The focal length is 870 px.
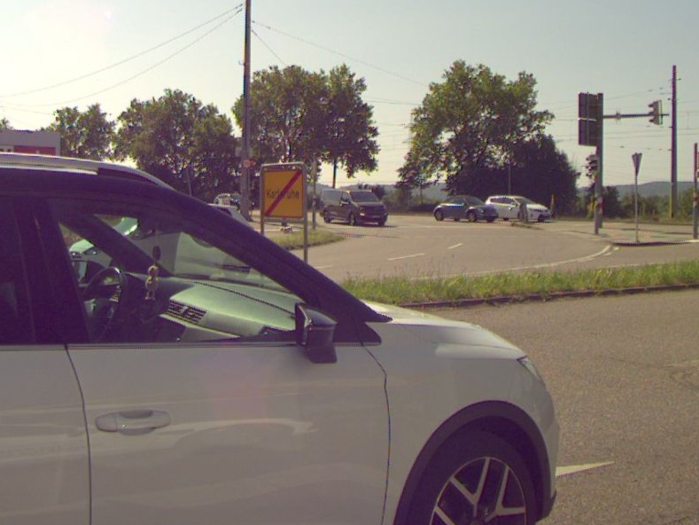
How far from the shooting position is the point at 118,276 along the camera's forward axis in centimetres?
314

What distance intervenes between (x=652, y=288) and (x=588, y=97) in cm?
3234

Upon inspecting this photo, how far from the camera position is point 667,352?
873cm

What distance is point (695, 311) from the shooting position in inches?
455

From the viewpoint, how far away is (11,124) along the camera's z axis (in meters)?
63.2

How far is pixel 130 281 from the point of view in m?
3.30

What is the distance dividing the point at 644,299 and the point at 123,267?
10584 mm

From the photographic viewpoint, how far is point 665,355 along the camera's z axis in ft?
28.2

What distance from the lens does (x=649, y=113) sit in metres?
47.5

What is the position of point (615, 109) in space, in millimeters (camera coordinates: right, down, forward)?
(12537, -7272, 45242)

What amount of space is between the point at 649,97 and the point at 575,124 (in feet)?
18.6

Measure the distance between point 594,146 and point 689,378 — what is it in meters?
38.3

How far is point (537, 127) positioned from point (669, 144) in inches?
447

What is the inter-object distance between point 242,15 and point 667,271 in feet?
117

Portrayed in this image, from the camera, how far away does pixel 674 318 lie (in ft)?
35.7

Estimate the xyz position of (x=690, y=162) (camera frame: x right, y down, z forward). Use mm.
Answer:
(12737, -3811, 36477)

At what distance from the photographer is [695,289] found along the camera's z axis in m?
14.2

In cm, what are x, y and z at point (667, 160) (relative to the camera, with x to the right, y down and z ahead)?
(2527, -835, 7729)
